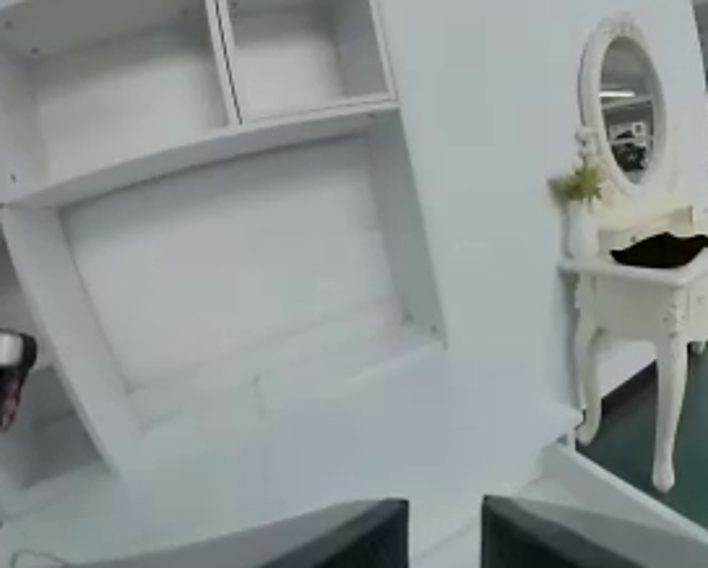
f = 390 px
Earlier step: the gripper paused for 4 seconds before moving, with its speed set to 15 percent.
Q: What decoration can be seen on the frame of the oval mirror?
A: The frame has carved ornament at its top.
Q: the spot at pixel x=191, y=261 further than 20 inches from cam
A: yes
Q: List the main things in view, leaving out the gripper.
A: White shelving, dressing table, oval mirror, vase with a plant, dark item on the tabletop
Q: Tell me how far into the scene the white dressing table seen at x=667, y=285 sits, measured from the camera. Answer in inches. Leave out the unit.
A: 32.1
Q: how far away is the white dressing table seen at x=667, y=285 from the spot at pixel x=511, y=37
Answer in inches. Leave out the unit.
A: 33.6
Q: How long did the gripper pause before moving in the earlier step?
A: It paused for 4 seconds.
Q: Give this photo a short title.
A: White furniture seen at a tilt
